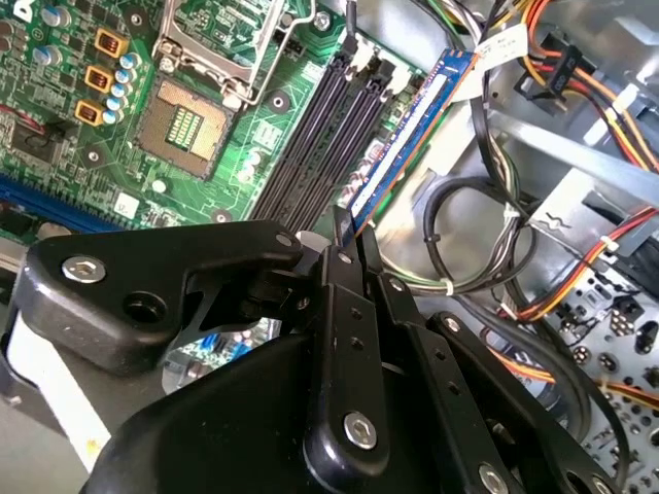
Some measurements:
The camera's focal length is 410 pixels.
ram visible: True.
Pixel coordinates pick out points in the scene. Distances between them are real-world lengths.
straight-line distance pixel (201, 190) to pixel (626, 340): 0.258 m.
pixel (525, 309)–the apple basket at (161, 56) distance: Not found.
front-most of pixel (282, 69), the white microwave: Not visible.
pixel (372, 438) distance from viewpoint: 0.062 m.
